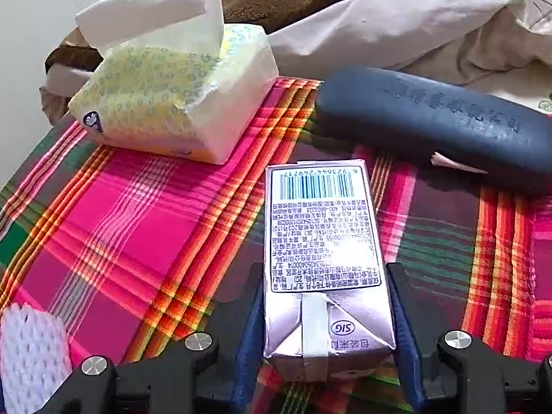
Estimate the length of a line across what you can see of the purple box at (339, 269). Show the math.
Physical size ≈ 3.4 cm
Edge pixels: (264, 273), (383, 268)
Apparent size = √((383 − 264)² + (273 − 268)²) = 119 px
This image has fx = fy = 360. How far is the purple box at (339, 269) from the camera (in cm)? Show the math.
Depth = focal length × physical size / apparent size = 360 × 3.4 / 119 = 10.3 cm
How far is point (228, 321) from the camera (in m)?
0.084
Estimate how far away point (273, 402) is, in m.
0.120
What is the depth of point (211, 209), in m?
0.188
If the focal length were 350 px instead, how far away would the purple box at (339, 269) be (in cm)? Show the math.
Depth = focal length × physical size / apparent size = 350 × 3.4 / 119 = 10.0 cm
